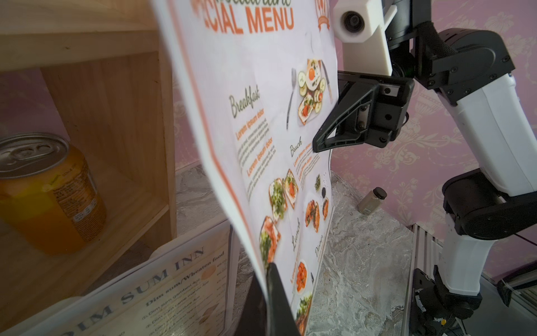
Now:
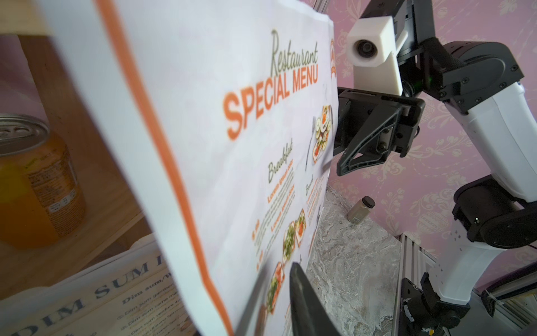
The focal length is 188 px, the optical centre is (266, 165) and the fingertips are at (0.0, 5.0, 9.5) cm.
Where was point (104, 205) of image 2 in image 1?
[122, 209]
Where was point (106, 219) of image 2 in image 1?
[125, 223]
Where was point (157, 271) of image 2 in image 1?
[176, 275]
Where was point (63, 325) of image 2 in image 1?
[95, 328]
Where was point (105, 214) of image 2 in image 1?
[124, 218]
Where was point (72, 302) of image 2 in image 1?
[102, 309]
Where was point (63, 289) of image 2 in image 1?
[93, 299]
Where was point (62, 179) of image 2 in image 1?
[83, 191]
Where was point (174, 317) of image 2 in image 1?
[193, 313]
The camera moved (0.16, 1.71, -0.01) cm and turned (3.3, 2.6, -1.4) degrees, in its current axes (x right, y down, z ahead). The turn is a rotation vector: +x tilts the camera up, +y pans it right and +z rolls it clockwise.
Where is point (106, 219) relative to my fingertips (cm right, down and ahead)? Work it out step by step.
Same point in image 1: (125, 223)
Lens distortion: small, but non-square pixels can throw off triangulation
Depth by eye ≈ 23.5 cm
Right of the camera ≈ -20.1 cm
Down from the camera ≈ 6.4 cm
Offset = (right, down, depth) − fingertips = (-20.1, 6.4, 23.5) − (0.0, 5.0, 9.5) = (-20.1, 1.4, 14.0) cm
Would the fingertips close on that exact spot? no
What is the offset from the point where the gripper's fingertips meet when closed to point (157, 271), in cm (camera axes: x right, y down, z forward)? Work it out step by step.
Same point in image 1: (176, 275)
Lens distortion: small
With the camera's turn undone = (176, 275) rotated by (-3.3, -2.6, 1.4) degrees = (159, 290)
Shift in y = 290 − 271 = 19 px
Pixels from centre = 290 − 165 = 125 px
Depth = (focal length × move down − pixels from centre × move ahead) / shift = (188 × 1.71 − 125 × (-0.01)) / 19 = (321.48 − (-1.25)) / 19 = 322.73 / 19 = 17.0 cm
Right of the camera ≈ -9.9 cm
Down from the camera ≈ 9.1 cm
Offset = (right, down, depth) − fingertips = (-9.9, 9.1, 17.0) − (0.0, 5.0, 9.5) = (-9.9, 4.1, 7.5) cm
Would the fingertips close on that exact spot? no
